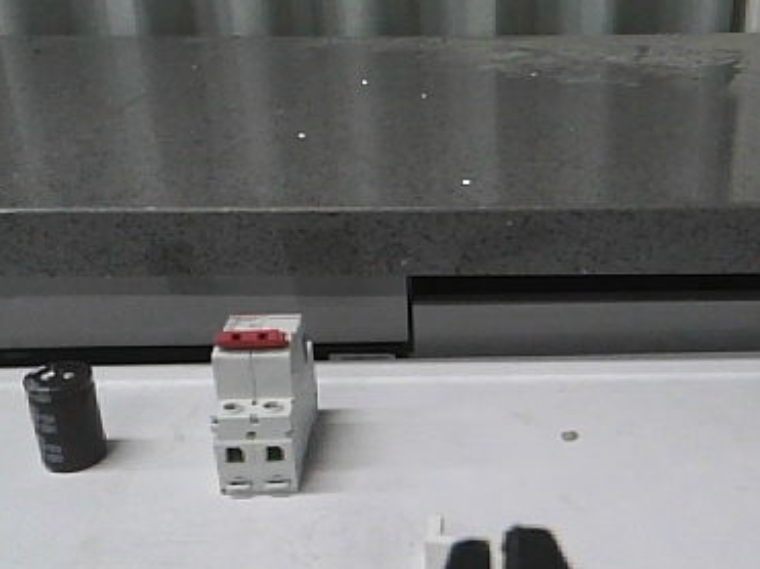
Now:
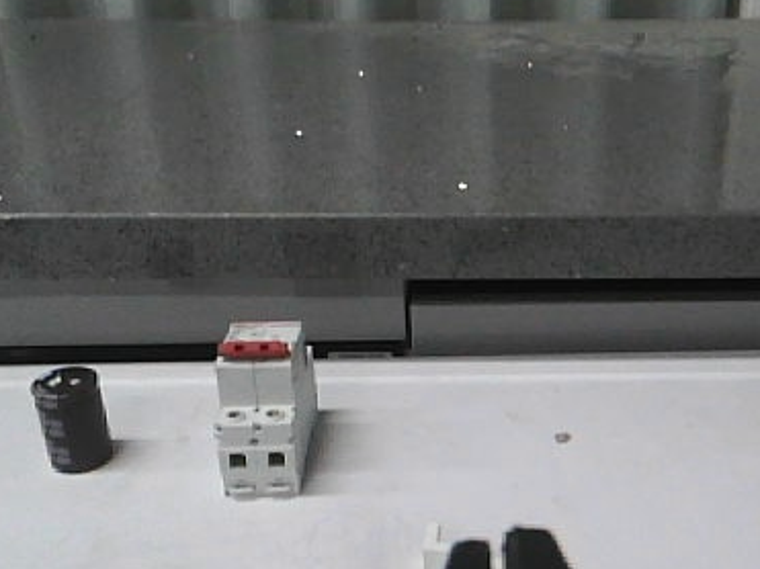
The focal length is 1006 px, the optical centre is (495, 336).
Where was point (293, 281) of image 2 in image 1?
[294, 279]
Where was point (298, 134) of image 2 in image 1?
[300, 136]
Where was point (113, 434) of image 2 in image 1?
[108, 434]
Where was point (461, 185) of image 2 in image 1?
[465, 181]
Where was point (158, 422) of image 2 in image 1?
[155, 422]
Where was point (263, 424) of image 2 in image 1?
[260, 417]
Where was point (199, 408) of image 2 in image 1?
[197, 408]
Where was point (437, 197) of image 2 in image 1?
[440, 192]
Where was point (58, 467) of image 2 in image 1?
[50, 465]
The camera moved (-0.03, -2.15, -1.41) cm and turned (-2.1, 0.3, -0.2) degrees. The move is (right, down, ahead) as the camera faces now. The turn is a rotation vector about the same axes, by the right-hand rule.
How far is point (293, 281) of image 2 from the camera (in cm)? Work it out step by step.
Same point in image 1: (294, 279)
Lens distortion: small
Without the rotation = (294, 279) rotated by (2.1, -0.3, 0.2) degrees = (288, 241)
Parallax in y = 241 − 281 = -40 px
Pixels from centre = 241 − 336 = -95 px
Depth = (focal length × move down − pixels from centre × move ahead) / parallax = (1006 × (-2.15) − (-95) × (-1.41)) / (-40) = (-2162.9 − 133.95) / (-40) = -2296.85 / (-40) = 57.4 cm
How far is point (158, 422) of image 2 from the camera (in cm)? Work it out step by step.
Same point in image 1: (155, 422)
Lens distortion: small
Without the rotation = (155, 422) rotated by (2.1, -0.3, 0.2) degrees = (150, 384)
Parallax in y = 384 − 422 = -38 px
Pixels from centre = 384 − 336 = 48 px
Depth = (focal length × move down − pixels from centre × move ahead) / parallax = (1006 × (-2.15) − 48 × (-1.41)) / (-38) = (-2162.9 − (-67.68)) / (-38) = -2095.22 / (-38) = 55.1 cm
